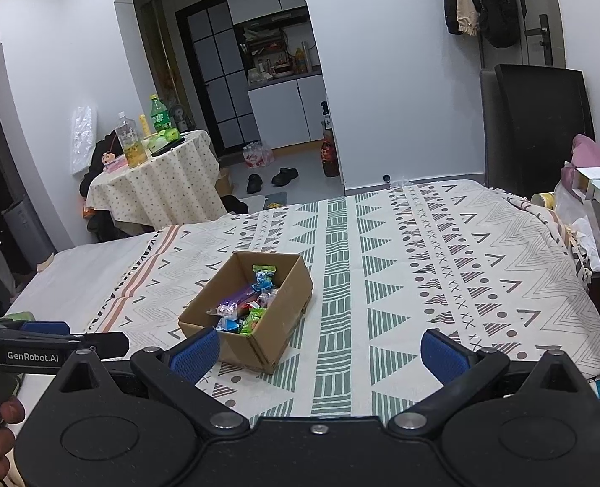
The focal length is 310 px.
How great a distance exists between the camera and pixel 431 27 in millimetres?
1276

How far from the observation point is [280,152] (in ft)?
9.942

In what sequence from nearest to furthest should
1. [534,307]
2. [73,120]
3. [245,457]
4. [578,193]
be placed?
[245,457] → [578,193] → [534,307] → [73,120]

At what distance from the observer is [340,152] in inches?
70.24

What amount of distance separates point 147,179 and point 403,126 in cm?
136.3

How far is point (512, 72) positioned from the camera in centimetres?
62.8

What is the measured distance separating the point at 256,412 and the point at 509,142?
0.930 m

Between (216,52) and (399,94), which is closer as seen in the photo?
(399,94)

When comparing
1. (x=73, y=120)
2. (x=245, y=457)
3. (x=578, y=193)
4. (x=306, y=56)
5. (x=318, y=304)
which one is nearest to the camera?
(x=245, y=457)

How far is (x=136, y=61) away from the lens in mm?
1605

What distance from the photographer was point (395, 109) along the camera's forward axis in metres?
1.592

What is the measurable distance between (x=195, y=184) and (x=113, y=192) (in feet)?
1.139

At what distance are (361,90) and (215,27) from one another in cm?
235.7

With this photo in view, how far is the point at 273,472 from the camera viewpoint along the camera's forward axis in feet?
0.137

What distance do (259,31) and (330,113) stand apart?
194.0cm

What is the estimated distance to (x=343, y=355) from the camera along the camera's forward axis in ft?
1.519

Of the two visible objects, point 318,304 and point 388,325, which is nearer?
point 388,325

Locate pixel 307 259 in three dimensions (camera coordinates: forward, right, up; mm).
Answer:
(724, 18, -36)

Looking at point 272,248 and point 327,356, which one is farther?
point 272,248

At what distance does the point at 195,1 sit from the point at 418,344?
12.581ft

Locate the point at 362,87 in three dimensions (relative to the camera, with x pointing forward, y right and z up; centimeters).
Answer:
(154.4, 33.2, 86.2)

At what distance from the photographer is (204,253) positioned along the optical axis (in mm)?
879

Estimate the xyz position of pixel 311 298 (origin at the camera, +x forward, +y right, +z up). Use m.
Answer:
(0.602, 0.022, -0.106)
